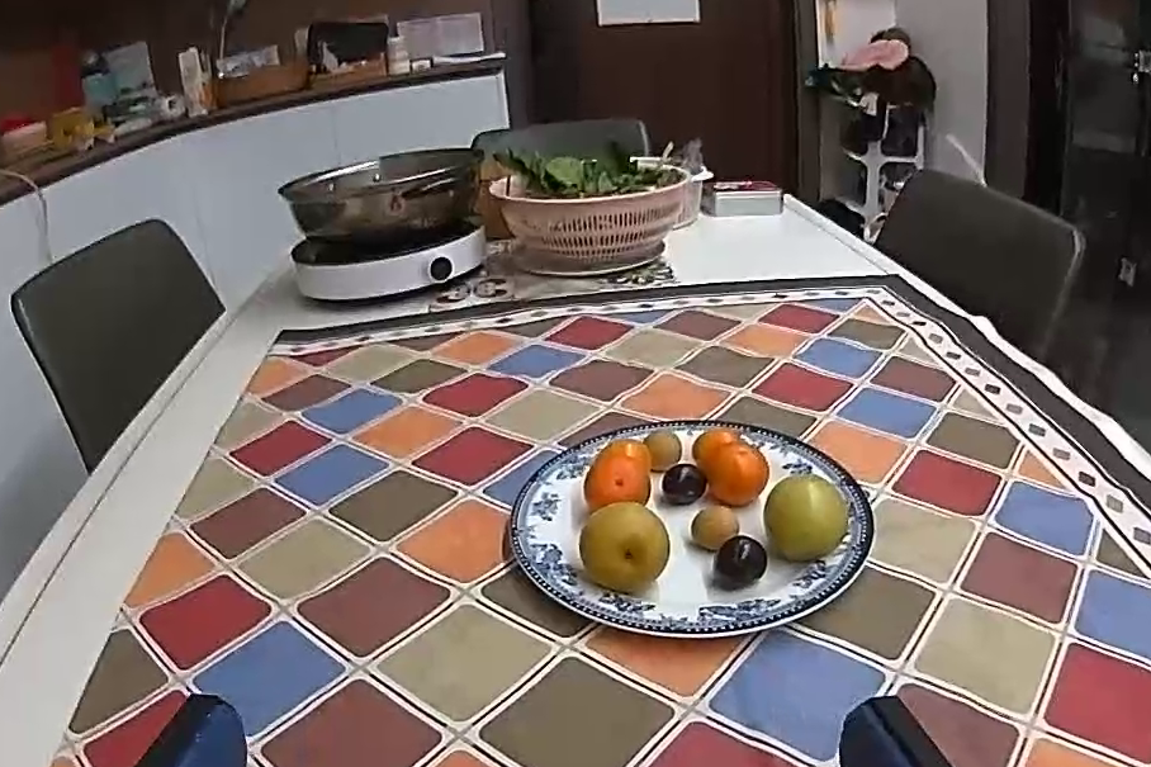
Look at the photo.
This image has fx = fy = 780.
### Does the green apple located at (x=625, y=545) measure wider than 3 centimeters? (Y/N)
Y

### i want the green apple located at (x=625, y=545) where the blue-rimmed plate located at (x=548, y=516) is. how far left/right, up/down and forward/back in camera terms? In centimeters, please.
3.9 to the left / 1.2 up / 7.8 forward

